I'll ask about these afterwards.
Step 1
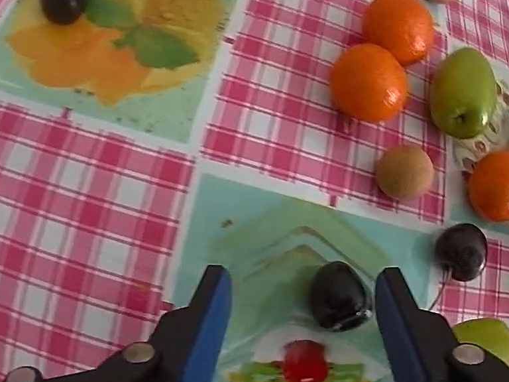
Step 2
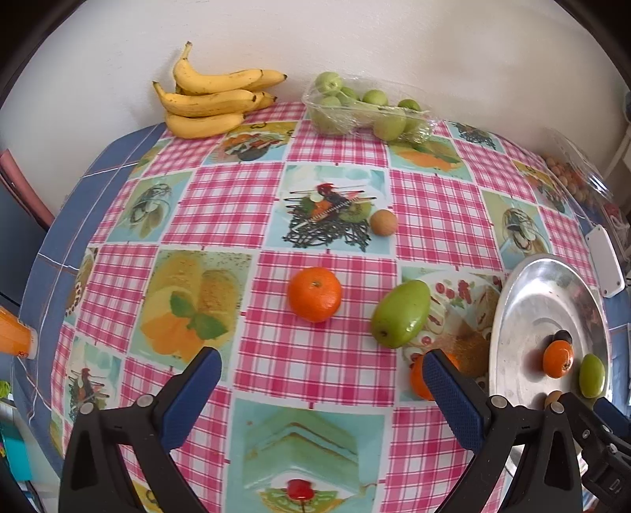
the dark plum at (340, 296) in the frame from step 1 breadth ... 2 cm.
